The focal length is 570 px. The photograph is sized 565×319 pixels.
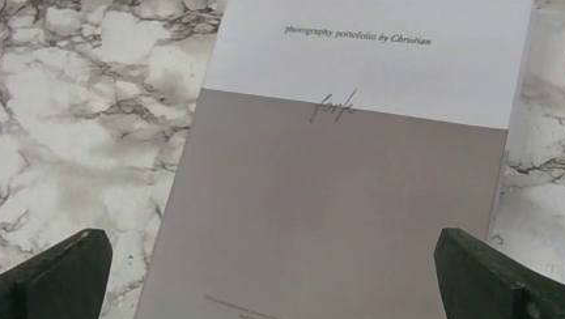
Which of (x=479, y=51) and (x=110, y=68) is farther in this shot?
(x=110, y=68)

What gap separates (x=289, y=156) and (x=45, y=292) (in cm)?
20.3

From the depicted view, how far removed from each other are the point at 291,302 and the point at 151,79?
20.0 centimetres

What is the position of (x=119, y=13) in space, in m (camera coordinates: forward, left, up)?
(0.430, 0.122, 0.110)

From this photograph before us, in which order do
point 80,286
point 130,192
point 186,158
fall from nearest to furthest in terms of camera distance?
point 80,286 → point 186,158 → point 130,192

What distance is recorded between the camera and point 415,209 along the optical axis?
0.897 feet

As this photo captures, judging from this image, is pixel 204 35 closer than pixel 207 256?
No

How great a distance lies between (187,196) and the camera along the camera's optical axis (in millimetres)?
323

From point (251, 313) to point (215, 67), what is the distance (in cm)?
14.4

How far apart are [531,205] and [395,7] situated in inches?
5.04

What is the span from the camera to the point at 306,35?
32.2 cm

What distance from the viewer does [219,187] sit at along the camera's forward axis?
317 millimetres

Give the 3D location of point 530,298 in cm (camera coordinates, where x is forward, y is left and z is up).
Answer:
(9.4, -4.2, -2.3)

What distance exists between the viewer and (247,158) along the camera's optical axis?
31.5 cm

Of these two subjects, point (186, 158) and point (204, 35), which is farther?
point (204, 35)

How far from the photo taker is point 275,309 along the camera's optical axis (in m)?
0.288

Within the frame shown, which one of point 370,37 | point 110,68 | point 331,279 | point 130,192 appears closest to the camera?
point 331,279

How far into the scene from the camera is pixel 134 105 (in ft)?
1.320

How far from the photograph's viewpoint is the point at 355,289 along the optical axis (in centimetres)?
27.5

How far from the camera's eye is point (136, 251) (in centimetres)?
36.9

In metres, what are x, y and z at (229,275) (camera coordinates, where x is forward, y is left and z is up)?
(0.302, 0.028, -0.062)

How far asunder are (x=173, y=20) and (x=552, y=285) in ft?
1.175

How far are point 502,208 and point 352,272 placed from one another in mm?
90
